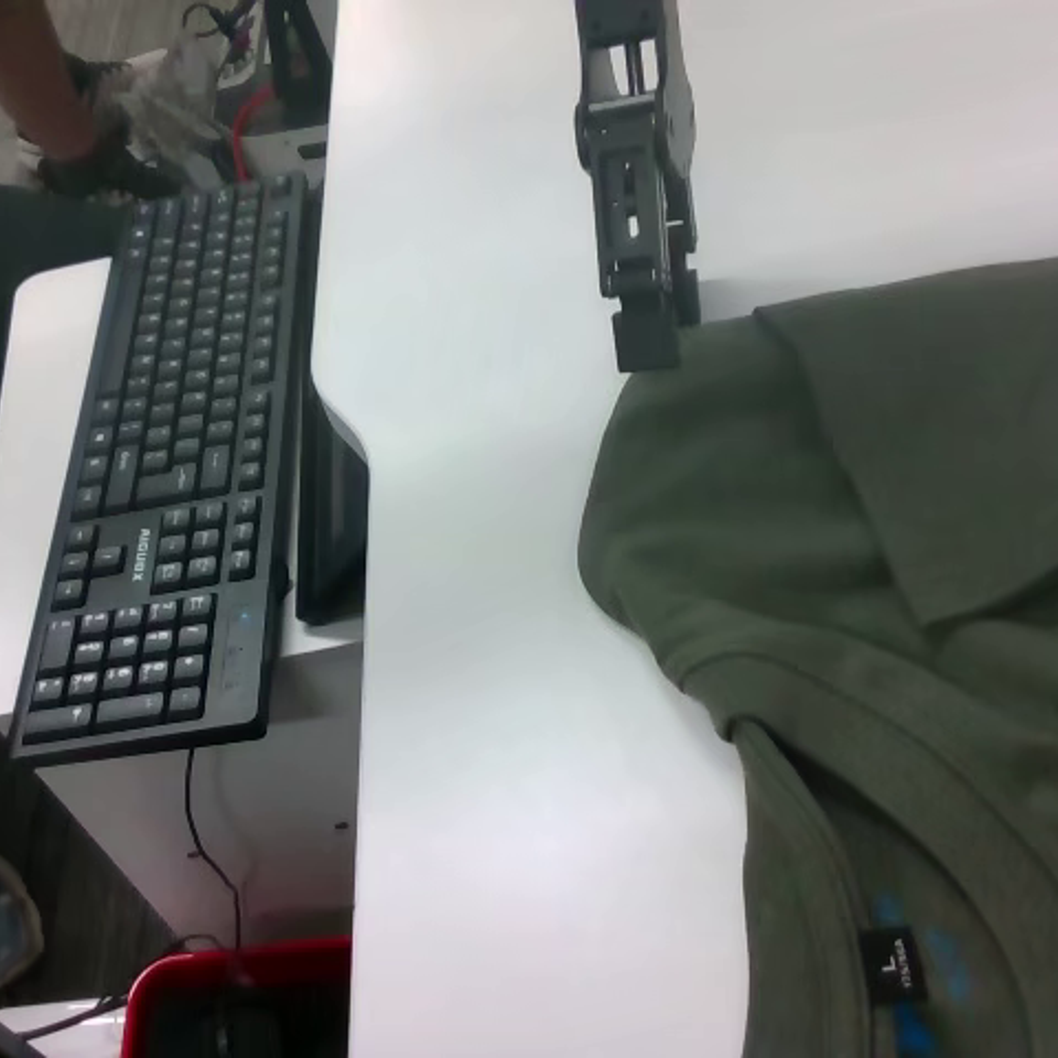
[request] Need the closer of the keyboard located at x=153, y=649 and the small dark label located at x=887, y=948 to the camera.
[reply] small dark label
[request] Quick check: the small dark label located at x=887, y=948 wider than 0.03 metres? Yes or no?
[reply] no
